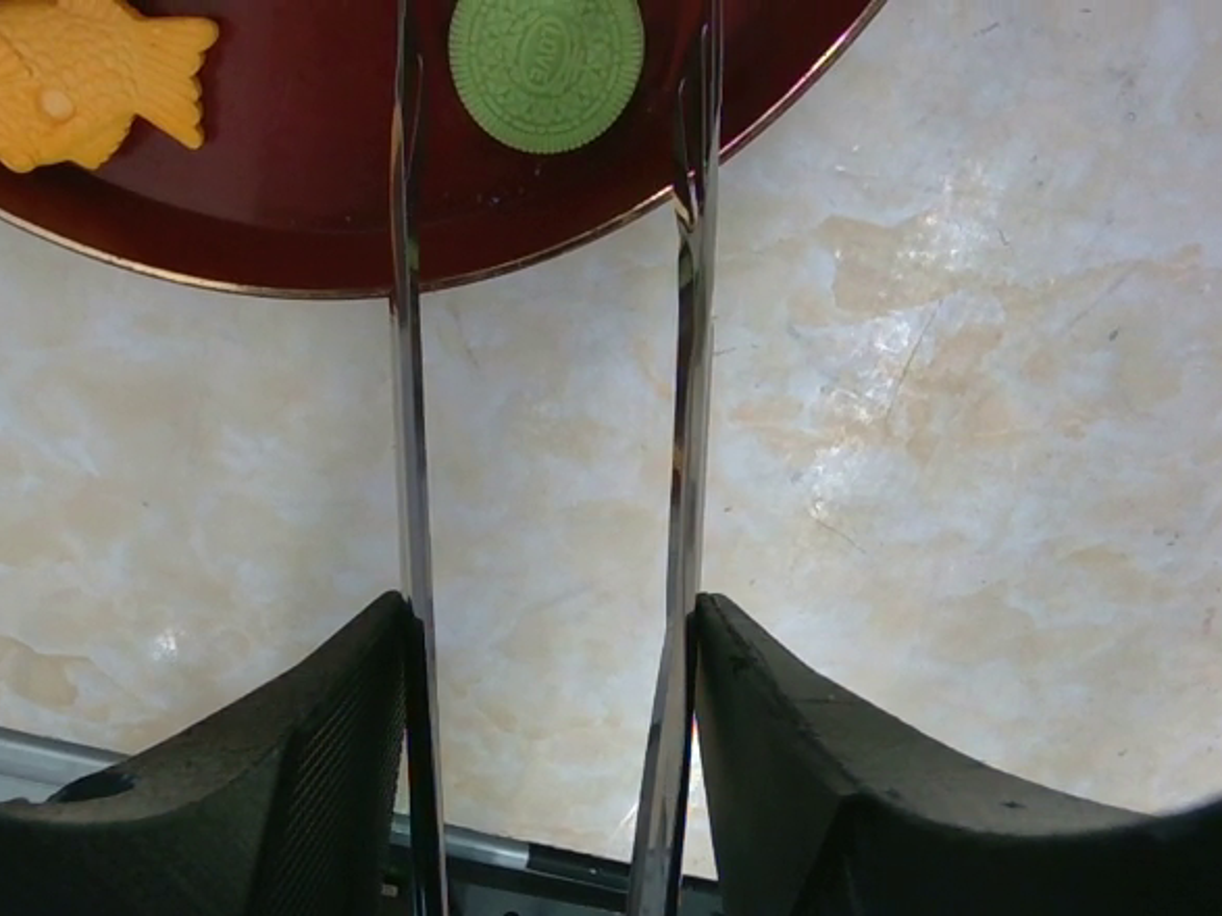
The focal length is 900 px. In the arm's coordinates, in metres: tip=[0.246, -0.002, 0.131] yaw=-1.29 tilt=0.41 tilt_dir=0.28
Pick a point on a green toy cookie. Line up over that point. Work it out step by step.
Green toy cookie: at (546, 53)
Going straight down, the gripper lands at: (552, 381)
Offset right in the image ≈ -0.002 m
Offset up in the image ≈ 0.084 m
Image right, in the arm's axes = (cos(yaw), sin(yaw)) = (cos(-1.29), sin(-1.29)) = (0.277, -0.961)
Image up, in the arm's axes = (-sin(yaw), cos(yaw)) = (0.961, 0.277)
Move = offset right · image right + offset up · image up = -0.002 · (0.277, -0.961) + 0.084 · (0.961, 0.277) = (0.080, 0.025) m
Target = tip + move = (0.246, -0.002) + (0.080, 0.025) = (0.326, 0.023) m
Distance to move = √(0.080² + 0.025²) = 0.084 m
Lined up already (within 0.02 m)? 0.084 ≥ 0.02, so no
